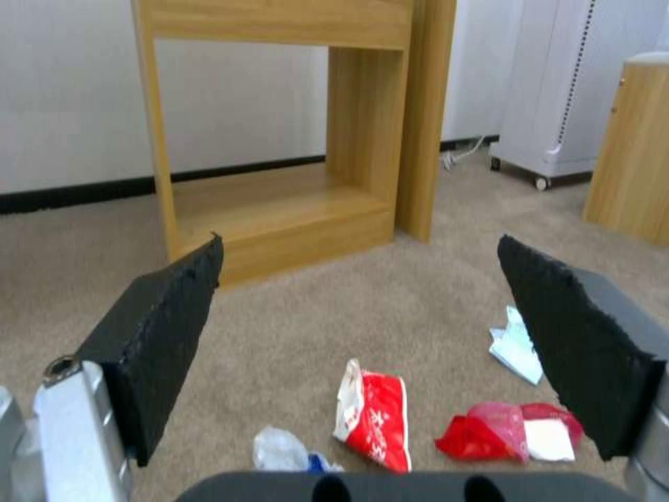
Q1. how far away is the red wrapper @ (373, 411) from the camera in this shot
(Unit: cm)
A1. 49.6

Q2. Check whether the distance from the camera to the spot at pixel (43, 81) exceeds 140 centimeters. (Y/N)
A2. N.

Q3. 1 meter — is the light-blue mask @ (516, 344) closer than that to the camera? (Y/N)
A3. Y.

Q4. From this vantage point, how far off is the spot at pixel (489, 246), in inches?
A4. 39.1

